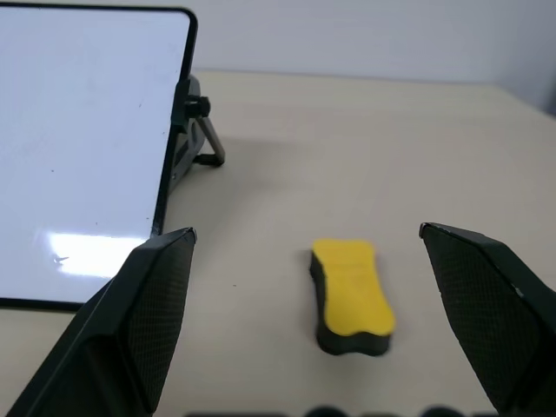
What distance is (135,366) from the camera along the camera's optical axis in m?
0.061

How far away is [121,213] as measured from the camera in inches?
7.97

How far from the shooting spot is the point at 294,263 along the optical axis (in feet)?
0.766

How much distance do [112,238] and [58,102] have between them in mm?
108

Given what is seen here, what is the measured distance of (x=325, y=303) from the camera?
0.189 m

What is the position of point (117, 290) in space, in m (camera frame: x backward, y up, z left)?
(-0.065, -0.016, 0.030)

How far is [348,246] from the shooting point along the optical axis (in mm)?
223

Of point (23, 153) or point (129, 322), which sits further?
point (23, 153)

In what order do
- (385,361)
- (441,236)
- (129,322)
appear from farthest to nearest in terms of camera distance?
(385,361) → (441,236) → (129,322)

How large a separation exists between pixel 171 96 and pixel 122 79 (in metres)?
0.039

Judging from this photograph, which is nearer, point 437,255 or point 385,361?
point 437,255

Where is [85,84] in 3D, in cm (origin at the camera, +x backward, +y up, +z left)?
(-23.3, 8.5, 12.9)

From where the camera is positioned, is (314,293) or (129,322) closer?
(129,322)

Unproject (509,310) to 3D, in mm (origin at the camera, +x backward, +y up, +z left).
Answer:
(-65, -20, -45)

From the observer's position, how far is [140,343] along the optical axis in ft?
0.208

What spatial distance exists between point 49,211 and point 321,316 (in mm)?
170

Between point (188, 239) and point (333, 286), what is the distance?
122 mm

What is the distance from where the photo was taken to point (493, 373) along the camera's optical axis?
0.069 meters

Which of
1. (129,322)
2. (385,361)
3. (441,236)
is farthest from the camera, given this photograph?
(385,361)

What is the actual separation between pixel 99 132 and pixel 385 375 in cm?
22.1

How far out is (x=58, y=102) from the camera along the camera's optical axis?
22.9 cm

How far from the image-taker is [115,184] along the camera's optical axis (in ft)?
0.684

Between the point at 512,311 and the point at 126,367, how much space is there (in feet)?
0.237
